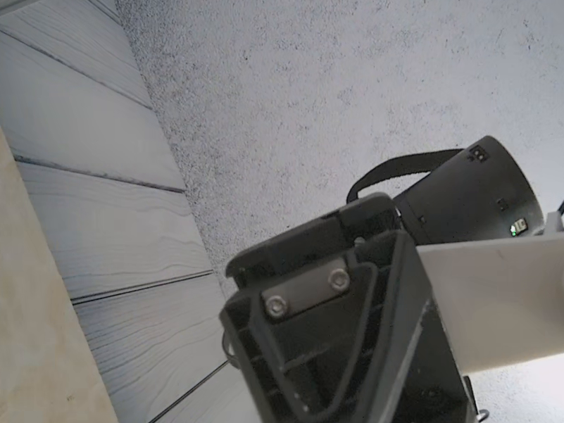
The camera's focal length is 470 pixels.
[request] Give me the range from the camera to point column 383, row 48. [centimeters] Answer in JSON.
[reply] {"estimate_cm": 77.9}
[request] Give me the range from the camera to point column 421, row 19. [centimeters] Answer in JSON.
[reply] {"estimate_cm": 77.5}
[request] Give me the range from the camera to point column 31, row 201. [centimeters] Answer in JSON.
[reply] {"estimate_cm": 75.7}
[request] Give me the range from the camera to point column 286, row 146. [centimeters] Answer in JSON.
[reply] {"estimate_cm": 78.7}
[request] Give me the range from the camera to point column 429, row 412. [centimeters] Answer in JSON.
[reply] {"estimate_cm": 15.1}
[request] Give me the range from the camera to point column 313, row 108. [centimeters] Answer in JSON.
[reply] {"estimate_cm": 78.6}
